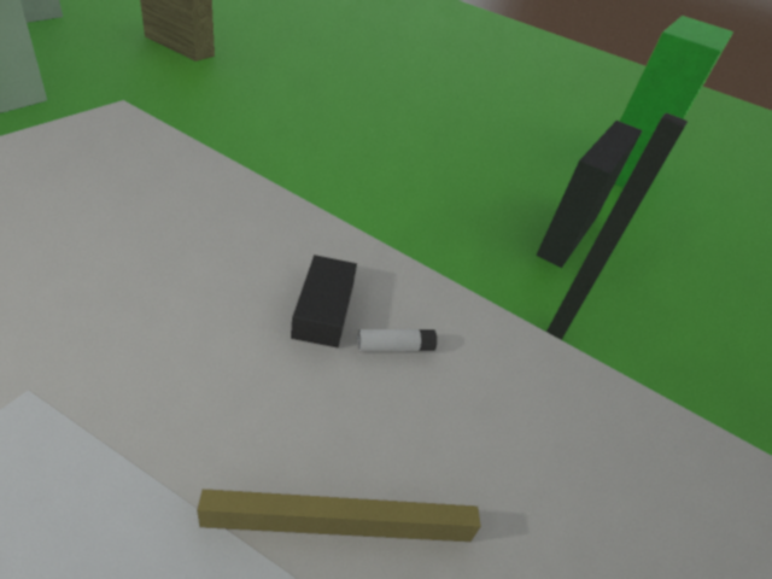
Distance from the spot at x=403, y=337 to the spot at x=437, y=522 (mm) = 120
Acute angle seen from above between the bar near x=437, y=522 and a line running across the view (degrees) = 1
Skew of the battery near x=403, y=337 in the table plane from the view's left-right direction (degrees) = 9
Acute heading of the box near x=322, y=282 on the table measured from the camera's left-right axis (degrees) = 84
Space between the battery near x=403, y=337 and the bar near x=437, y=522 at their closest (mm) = 102
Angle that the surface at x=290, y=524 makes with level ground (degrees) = 90
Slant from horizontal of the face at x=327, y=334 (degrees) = 90
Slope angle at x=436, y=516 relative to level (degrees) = 0
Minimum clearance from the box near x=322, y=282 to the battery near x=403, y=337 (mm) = 10
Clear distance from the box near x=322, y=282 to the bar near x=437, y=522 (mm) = 106
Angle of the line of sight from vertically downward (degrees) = 48
